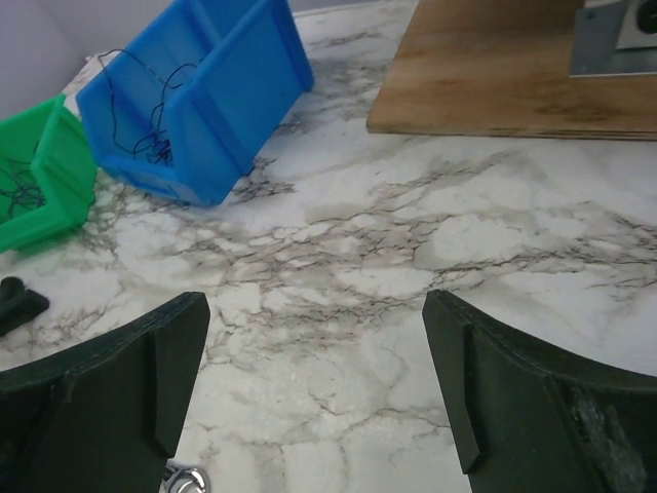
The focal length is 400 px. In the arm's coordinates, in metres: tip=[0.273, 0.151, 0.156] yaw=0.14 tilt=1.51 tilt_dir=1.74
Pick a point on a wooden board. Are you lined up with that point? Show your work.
Wooden board: pixel (479, 66)
Going straight down, the gripper lands at: (390, 404)
Gap right in the image ≈ 0.121 m
Gap up in the image ≈ 0.301 m
Image right, in the arm's axes = (cos(yaw), sin(yaw)) = (cos(0.14), sin(0.14)) = (0.990, 0.140)
Image up, in the arm's axes = (-sin(yaw), cos(yaw)) = (-0.140, 0.990)
Move = gap right · image right + gap up · image up = 0.121 · (0.990, 0.140) + 0.301 · (-0.140, 0.990) = (0.078, 0.315) m
Goal = tip + move = (0.273, 0.151) + (0.078, 0.315) = (0.351, 0.466) m
Distance to move = √(0.078² + 0.315²) = 0.325 m
Lined up (within 0.02 m)? 0.325 ≥ 0.02, so no
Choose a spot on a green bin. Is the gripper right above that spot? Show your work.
Green bin: pixel (48, 168)
Going straight down, the gripper lands at: (390, 404)
Gap right in the image ≈ -0.331 m
Gap up in the image ≈ 0.251 m
Image right, in the arm's axes = (cos(yaw), sin(yaw)) = (cos(0.14), sin(0.14)) = (0.990, 0.140)
Image up, in the arm's axes = (-sin(yaw), cos(yaw)) = (-0.140, 0.990)
Move = gap right · image right + gap up · image up = -0.331 · (0.990, 0.140) + 0.251 · (-0.140, 0.990) = (-0.363, 0.202) m
Goal = tip + move = (0.273, 0.151) + (-0.363, 0.202) = (-0.090, 0.353) m
Distance to move = √((-0.363)² + 0.202²) = 0.415 m
Lined up (within 0.02 m)? 0.415 ≥ 0.02, so no
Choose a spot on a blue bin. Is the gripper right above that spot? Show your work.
Blue bin: pixel (224, 62)
Going straight down, the gripper lands at: (390, 404)
Gap right in the image ≈ -0.103 m
Gap up in the image ≈ 0.278 m
Image right, in the arm's axes = (cos(yaw), sin(yaw)) = (cos(0.14), sin(0.14)) = (0.990, 0.140)
Image up, in the arm's axes = (-sin(yaw), cos(yaw)) = (-0.140, 0.990)
Move = gap right · image right + gap up · image up = -0.103 · (0.990, 0.140) + 0.278 · (-0.140, 0.990) = (-0.141, 0.261) m
Goal = tip + move = (0.273, 0.151) + (-0.141, 0.261) = (0.132, 0.412) m
Distance to move = √((-0.141)² + 0.261²) = 0.297 m
Lined up (within 0.02 m)? 0.297 ≥ 0.02, so no
